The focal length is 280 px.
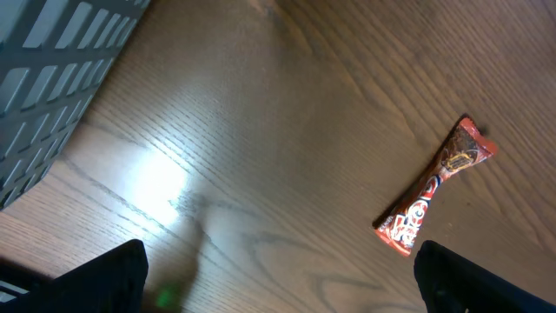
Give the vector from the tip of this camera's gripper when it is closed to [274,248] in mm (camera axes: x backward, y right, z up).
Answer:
(-262, -6, -82)

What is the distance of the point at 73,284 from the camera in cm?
6.5

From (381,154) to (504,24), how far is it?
193 millimetres

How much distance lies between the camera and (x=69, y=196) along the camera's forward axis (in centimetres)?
30.3

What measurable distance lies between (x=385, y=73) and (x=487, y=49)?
0.123m

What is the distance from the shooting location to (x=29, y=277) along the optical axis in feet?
1.069

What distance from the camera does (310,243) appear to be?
362mm

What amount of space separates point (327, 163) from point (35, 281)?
14.54 inches

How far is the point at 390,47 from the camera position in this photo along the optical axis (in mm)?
300

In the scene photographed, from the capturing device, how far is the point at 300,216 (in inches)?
13.69

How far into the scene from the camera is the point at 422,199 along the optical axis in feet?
1.088

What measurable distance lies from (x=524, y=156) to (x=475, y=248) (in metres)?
0.141

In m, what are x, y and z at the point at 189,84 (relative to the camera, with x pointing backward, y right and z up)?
(-0.285, -0.091, 0.073)

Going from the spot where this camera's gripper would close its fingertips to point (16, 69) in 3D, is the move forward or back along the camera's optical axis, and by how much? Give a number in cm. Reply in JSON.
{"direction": "forward", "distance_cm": 3.2}

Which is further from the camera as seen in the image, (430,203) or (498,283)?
(430,203)

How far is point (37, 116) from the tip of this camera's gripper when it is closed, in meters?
0.182

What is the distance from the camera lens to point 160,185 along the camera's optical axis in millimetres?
313

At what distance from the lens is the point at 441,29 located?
0.302 meters

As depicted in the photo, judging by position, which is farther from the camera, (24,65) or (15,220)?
(15,220)

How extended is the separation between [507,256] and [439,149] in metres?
0.223

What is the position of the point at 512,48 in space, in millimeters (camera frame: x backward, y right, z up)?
(-318, 266, 124)

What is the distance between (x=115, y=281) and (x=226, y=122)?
0.234m

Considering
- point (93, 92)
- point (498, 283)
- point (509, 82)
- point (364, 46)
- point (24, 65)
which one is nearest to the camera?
point (498, 283)

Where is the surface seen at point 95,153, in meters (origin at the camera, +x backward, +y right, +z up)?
(-0.293, -0.193, 0.004)

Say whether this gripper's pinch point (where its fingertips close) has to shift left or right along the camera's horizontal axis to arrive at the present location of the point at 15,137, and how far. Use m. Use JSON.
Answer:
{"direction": "left", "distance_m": 0.156}

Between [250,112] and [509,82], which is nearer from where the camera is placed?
[250,112]

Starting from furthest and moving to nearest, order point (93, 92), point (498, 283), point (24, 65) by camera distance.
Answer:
point (93, 92), point (24, 65), point (498, 283)
